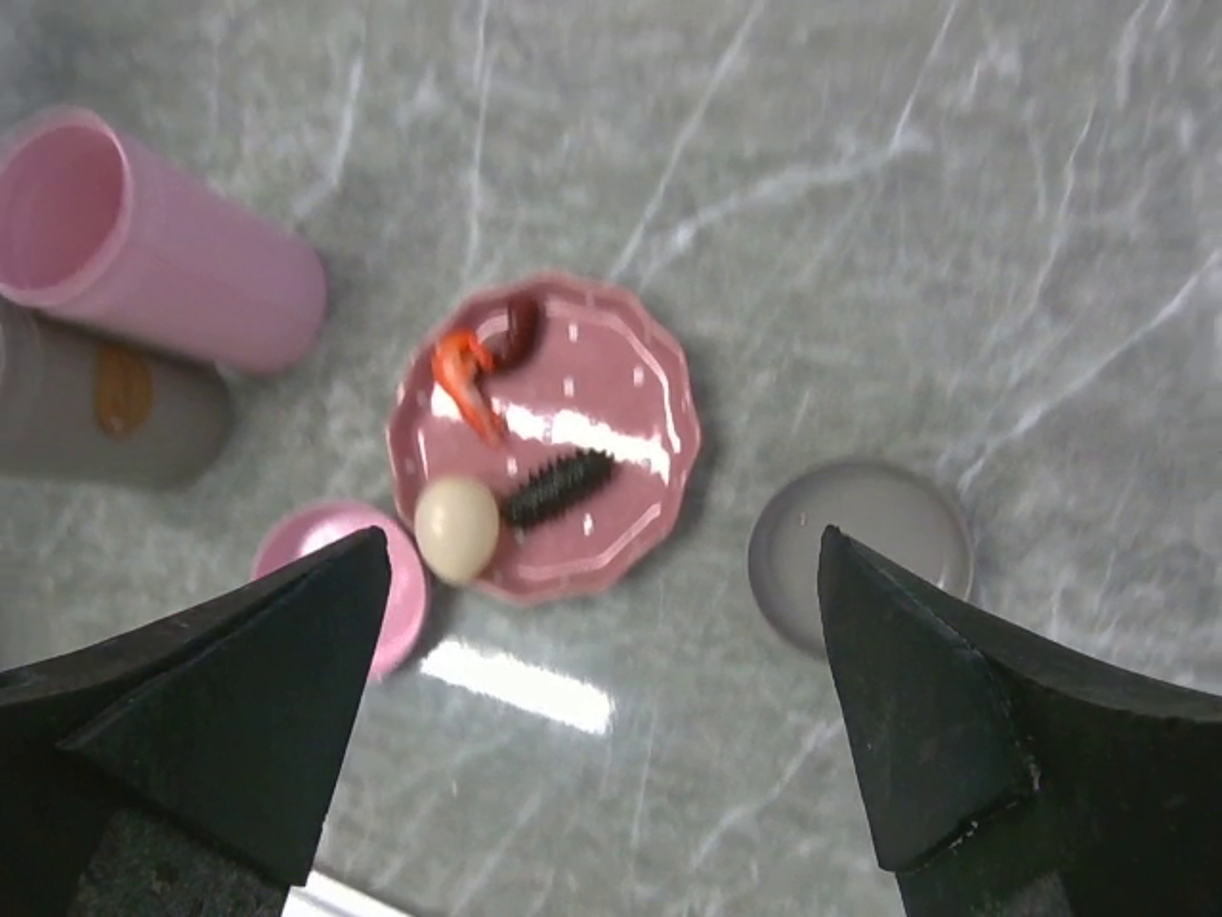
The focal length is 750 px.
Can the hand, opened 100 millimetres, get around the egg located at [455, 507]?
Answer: Yes.
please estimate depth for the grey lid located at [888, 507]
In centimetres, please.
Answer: Its depth is about 39.4 centimetres.
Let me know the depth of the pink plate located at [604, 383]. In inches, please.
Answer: Roughly 17.8 inches.
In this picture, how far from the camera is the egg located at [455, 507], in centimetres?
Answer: Roughly 42.4 centimetres from the viewpoint.
